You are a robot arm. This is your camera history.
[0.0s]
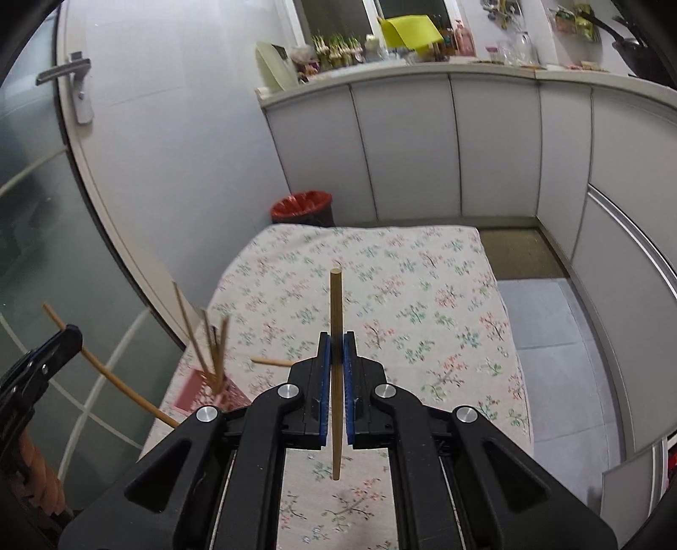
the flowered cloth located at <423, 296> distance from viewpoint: 45.5 cm
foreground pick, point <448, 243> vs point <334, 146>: point <448, 243>
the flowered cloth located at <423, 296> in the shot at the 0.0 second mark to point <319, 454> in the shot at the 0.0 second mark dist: 31.6 cm
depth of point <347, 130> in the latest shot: 95.1 cm
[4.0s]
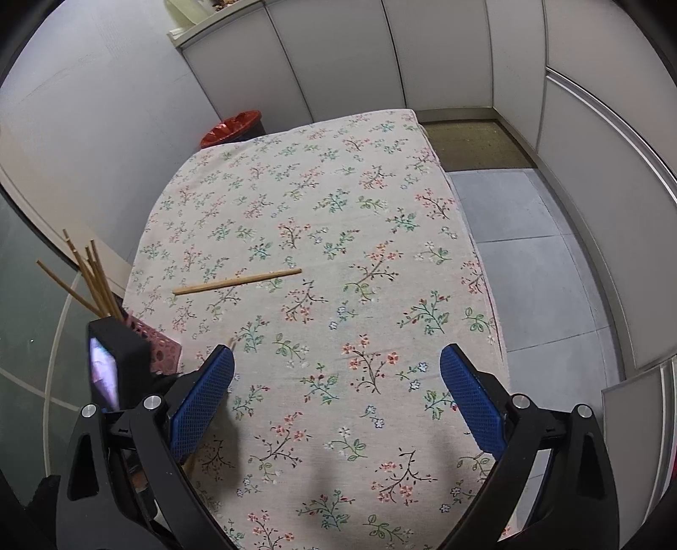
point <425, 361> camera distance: 21.6 cm
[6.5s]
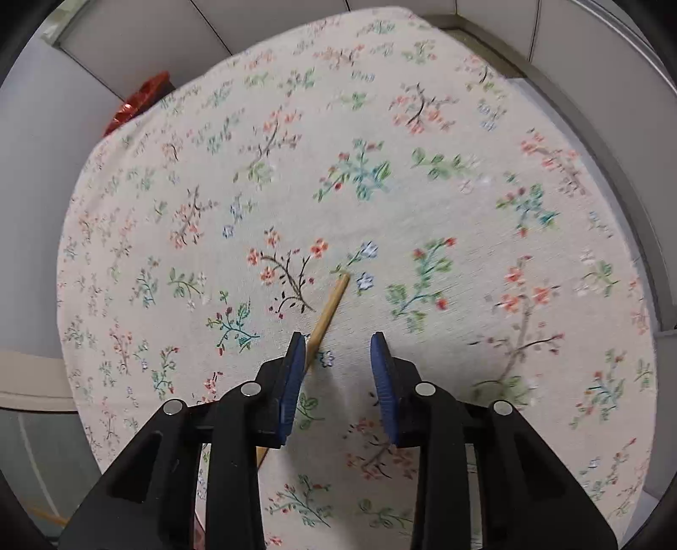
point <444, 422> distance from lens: 6.2 cm
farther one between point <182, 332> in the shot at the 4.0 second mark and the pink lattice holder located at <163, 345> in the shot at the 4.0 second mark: point <182, 332> in the shot at the 4.0 second mark
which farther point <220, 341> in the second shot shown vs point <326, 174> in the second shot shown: point <326, 174> in the second shot shown
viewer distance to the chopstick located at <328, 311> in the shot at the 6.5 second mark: 13.9 cm
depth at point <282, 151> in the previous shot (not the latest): 48.5 cm
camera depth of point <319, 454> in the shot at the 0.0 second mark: 27.8 cm
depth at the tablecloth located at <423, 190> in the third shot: 13.8 cm
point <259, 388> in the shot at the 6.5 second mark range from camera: 7.8 cm
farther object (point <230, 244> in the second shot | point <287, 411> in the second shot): point <230, 244> in the second shot
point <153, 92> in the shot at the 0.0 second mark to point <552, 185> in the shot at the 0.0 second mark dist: 140.1 cm
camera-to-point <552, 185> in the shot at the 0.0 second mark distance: 73.4 cm
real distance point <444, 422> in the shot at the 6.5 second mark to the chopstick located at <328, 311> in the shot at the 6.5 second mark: 8.8 cm
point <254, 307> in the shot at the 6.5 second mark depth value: 15.1 cm
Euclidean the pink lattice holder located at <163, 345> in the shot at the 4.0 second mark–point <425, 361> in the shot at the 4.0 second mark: 31.2 cm
